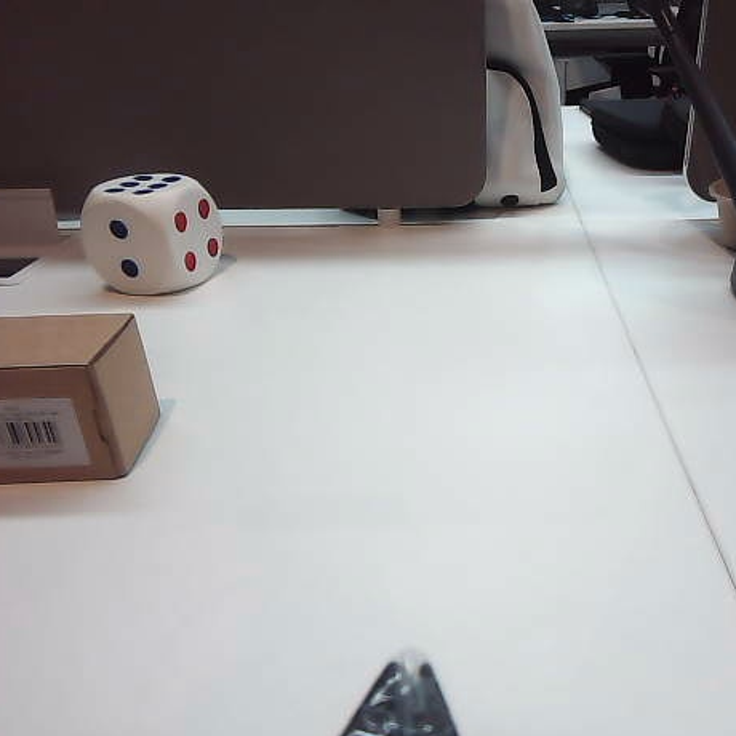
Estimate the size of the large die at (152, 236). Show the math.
Real span ≈ 10.5 cm
Edges: (152, 173), (152, 293)
Span in pixels = 293 - 173 = 120 px
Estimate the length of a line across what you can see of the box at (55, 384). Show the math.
Real span ≈ 8.9 cm
Edges: (53, 315), (58, 480)
Span in pixels = √((58 - 53)² + (480 - 315)²) = 165 px
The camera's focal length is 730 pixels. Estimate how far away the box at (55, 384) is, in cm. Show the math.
Depth = focal length · real span / span in pixels = 730 · 8.9 / 165 = 39.4 cm
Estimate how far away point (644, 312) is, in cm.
55.9
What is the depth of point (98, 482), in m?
0.379
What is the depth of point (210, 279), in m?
0.631
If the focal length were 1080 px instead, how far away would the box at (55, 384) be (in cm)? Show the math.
Depth = focal length · real span / span in pixels = 1080 · 8.9 / 165 = 58.3 cm
